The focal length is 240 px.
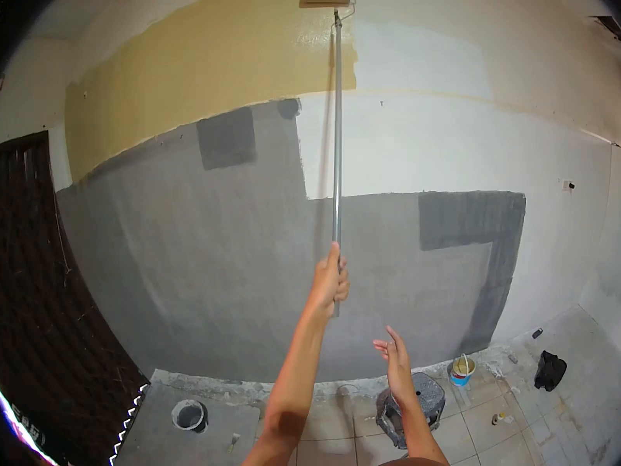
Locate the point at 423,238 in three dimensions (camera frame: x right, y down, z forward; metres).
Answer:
(0.598, 0.025, 1.166)

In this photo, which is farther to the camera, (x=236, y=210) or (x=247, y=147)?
(x=236, y=210)

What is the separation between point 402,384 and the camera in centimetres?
36.9

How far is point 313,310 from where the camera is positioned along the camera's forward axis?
1.317 ft

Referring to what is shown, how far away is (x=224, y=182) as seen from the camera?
111.7 cm

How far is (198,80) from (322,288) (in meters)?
1.889

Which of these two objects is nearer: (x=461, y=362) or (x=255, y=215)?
(x=255, y=215)

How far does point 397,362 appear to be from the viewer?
40.1 centimetres

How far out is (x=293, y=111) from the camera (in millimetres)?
968

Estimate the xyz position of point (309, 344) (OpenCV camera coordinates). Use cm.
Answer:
(-0.4, 19.6, 38.9)

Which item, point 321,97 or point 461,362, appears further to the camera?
point 461,362

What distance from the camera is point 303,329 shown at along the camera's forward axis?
392 mm

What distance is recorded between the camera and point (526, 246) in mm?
1112

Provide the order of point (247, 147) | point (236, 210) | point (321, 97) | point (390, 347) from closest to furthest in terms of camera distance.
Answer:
point (390, 347) < point (321, 97) < point (247, 147) < point (236, 210)

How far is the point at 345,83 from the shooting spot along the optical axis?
89.9 cm

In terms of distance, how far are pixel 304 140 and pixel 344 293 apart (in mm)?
776

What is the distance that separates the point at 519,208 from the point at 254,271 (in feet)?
5.391

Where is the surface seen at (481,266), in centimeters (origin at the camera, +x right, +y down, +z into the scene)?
(106.0, 20.1, 119.9)

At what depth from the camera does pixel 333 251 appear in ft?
1.550

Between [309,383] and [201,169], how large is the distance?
1079 millimetres

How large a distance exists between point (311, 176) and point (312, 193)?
3.05 inches

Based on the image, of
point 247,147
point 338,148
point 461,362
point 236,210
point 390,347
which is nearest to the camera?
point 390,347

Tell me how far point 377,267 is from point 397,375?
91.0cm
